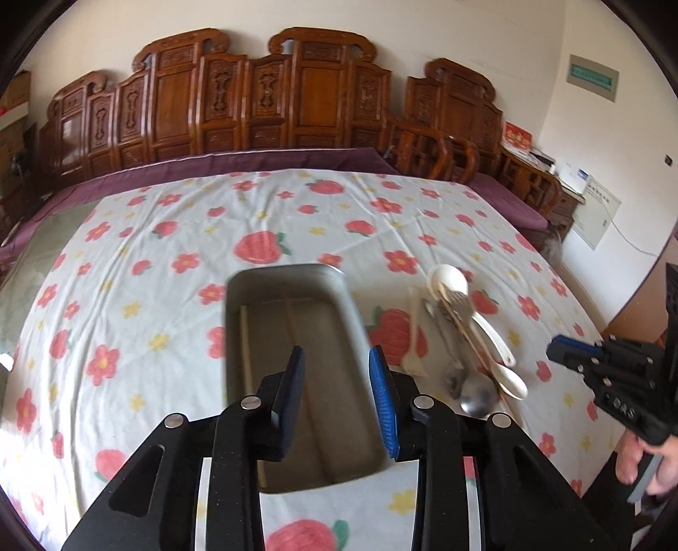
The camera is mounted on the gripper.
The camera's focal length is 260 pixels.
- the point at (340, 434) depth value: 21 centimetres.
- the point at (295, 259) observed depth: 36 centimetres.
- depth at the point at (142, 125): 80 centimetres.
- the point at (327, 168) → the point at (457, 317) length: 80 centimetres.
- farther from camera (the point at (182, 228) vs the point at (327, 168)): The point at (327, 168).
- nearer of the point at (195, 149) and the point at (457, 317): The point at (457, 317).
